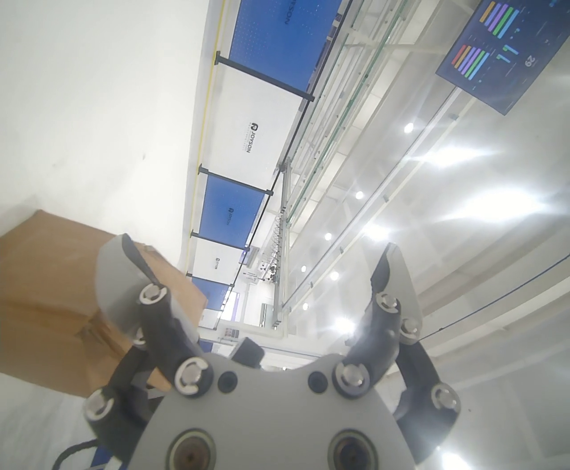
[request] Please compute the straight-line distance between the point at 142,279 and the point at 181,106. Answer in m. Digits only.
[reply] 0.36
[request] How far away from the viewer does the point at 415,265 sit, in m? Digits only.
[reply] 4.49
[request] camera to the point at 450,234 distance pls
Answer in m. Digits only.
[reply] 3.85
